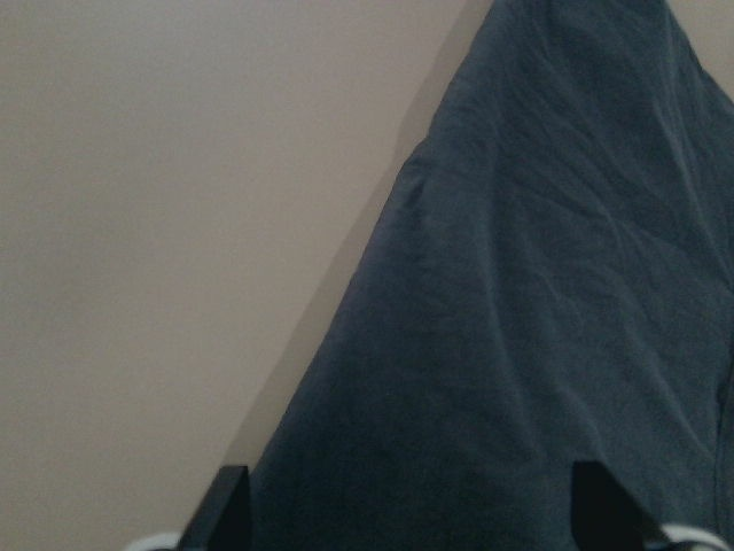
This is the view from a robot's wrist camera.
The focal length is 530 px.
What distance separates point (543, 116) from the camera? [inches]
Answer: 12.6 in
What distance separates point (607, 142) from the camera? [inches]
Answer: 13.6 in
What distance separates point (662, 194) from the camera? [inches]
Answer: 14.2 in
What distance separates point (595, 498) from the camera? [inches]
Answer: 5.1 in
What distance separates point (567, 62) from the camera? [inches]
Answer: 13.6 in
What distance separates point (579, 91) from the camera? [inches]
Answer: 13.6 in
